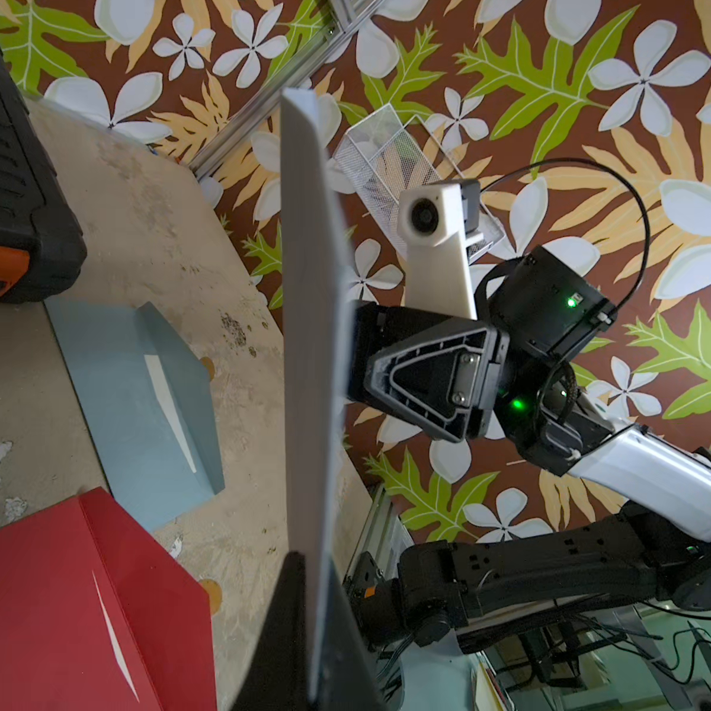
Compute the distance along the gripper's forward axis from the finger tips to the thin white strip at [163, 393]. 0.304 metres
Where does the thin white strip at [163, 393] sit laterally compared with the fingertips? left by 0.161 metres
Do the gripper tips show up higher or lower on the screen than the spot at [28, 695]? higher
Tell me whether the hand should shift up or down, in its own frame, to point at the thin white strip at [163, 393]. down
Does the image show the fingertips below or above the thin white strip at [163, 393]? below
